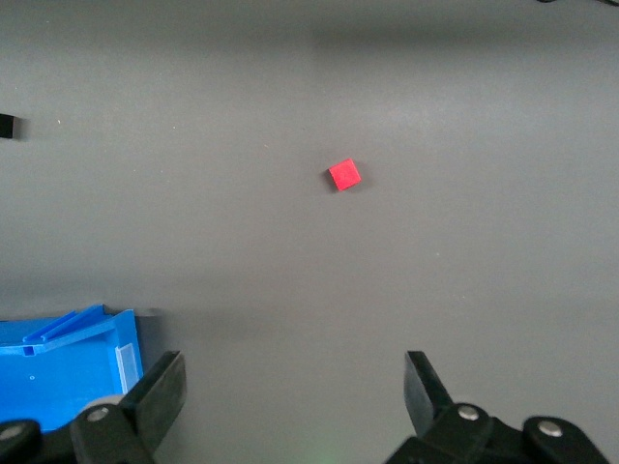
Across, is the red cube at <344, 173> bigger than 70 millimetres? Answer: no
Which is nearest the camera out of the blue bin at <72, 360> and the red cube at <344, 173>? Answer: the red cube
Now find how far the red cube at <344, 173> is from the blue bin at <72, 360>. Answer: 55.3 centimetres
